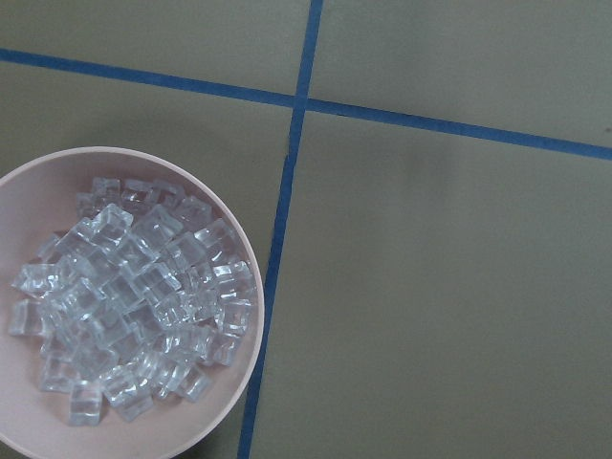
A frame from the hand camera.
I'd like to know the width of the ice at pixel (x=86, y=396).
0.9 inches
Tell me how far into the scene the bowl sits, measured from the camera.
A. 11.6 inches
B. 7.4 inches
A
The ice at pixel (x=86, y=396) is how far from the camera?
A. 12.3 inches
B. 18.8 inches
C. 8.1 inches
A
